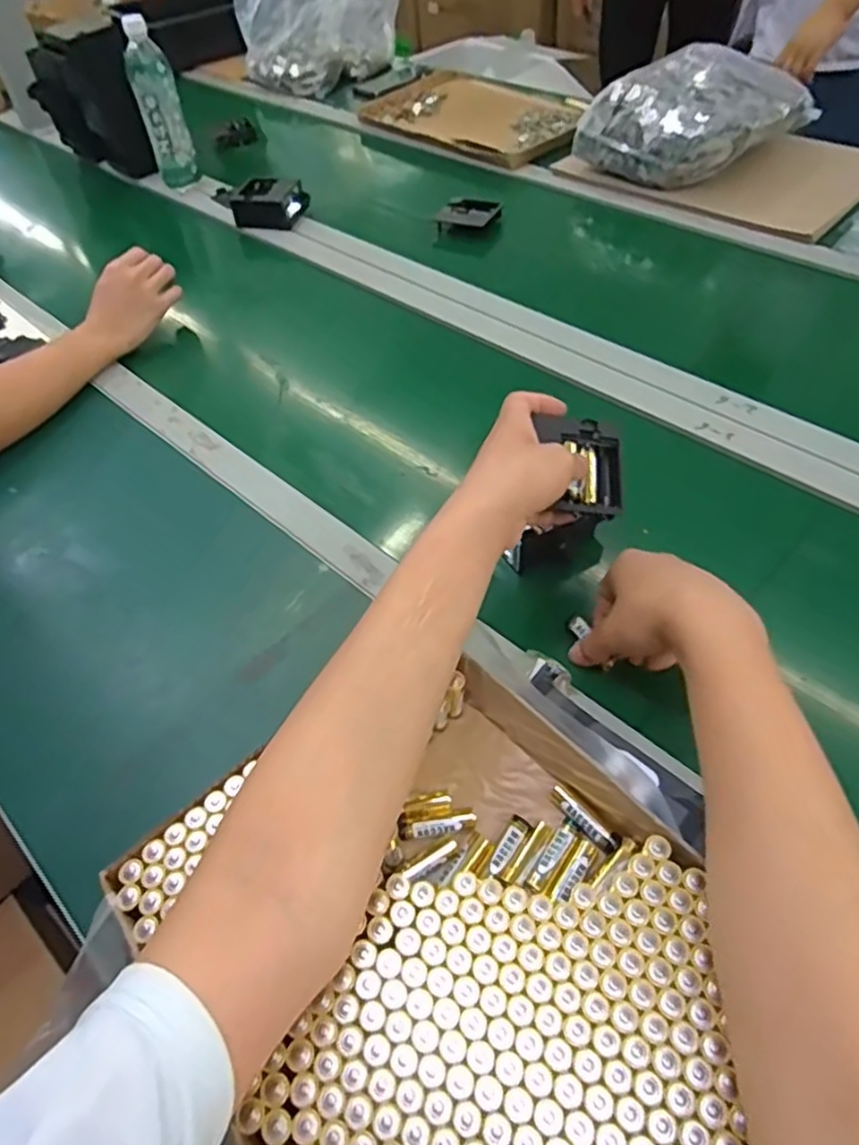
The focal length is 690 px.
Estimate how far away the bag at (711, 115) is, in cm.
101.2
